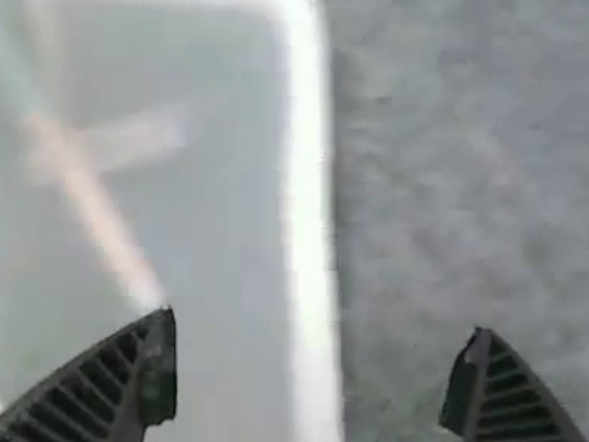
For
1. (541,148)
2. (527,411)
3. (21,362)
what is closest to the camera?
(527,411)

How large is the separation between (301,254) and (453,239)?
7.1 centimetres

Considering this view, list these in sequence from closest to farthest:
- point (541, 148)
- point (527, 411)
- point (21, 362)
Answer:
point (527, 411)
point (21, 362)
point (541, 148)

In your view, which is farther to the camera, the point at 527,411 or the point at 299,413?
the point at 299,413

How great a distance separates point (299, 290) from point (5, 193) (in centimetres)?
12.5

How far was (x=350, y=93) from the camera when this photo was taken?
328mm

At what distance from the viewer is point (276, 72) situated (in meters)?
0.320

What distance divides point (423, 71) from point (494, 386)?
0.245 meters

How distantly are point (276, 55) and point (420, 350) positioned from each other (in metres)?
0.145

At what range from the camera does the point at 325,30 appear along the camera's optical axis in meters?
0.335

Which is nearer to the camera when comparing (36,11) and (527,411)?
(527,411)

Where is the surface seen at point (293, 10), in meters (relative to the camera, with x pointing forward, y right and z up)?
(0.329, -0.001, 0.098)

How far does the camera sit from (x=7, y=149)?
0.910 ft

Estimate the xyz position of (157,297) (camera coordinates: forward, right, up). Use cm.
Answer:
(27.6, -5.4, -3.0)

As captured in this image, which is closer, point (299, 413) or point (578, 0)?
point (299, 413)

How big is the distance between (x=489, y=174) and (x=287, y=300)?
0.377 feet

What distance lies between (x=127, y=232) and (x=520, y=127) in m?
0.191

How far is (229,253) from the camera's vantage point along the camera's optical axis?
289mm

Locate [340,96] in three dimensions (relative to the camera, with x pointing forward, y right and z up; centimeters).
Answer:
(32.6, 2.1, 5.7)

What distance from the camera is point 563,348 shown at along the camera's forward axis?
317mm

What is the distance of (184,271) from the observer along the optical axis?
0.924ft

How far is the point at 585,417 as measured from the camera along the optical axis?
0.311 m

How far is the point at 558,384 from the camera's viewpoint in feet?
1.023
